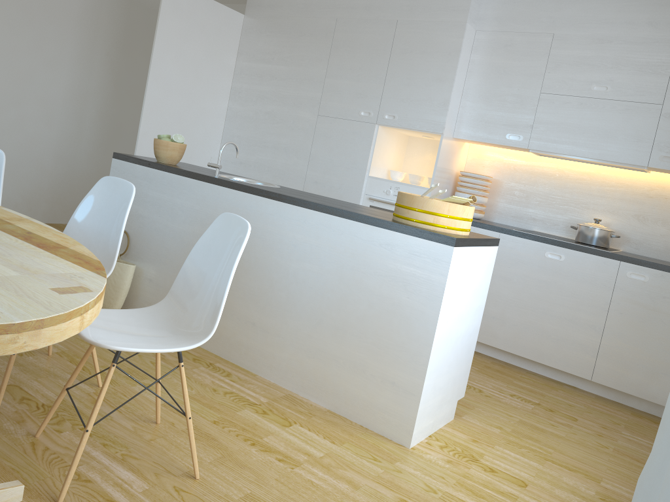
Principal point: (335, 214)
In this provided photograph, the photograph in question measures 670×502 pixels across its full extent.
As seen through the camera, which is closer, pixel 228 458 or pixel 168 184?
pixel 228 458

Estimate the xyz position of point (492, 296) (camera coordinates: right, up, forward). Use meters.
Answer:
(1.14, -0.59, 4.18)

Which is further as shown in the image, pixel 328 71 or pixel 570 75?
pixel 328 71

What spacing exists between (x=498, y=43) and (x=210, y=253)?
319cm

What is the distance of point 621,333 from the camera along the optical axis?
12.2 ft

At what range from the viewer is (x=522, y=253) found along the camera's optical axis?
4.07m

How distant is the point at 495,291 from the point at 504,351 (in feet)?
1.48

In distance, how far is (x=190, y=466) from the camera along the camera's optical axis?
2062 mm

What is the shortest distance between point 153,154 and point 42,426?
3348mm

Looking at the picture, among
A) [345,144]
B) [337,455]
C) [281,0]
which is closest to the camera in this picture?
[337,455]

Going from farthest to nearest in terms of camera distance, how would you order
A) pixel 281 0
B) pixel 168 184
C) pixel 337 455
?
pixel 281 0, pixel 168 184, pixel 337 455

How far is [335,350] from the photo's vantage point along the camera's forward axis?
2.76 m

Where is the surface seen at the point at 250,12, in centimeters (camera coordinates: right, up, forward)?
(-82, 195, 557)

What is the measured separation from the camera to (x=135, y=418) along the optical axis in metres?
2.32

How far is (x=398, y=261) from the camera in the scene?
2.60m

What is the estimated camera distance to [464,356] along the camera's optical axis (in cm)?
288

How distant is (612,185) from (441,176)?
1255 millimetres

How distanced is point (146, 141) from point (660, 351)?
4.18 meters

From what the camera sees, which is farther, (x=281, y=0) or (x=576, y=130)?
(x=281, y=0)

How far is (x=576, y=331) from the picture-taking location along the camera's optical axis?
386 centimetres

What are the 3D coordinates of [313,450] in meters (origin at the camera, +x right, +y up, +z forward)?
(-0.09, -0.96, 2.35)

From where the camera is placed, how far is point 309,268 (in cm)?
287

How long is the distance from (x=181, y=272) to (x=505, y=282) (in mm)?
2633
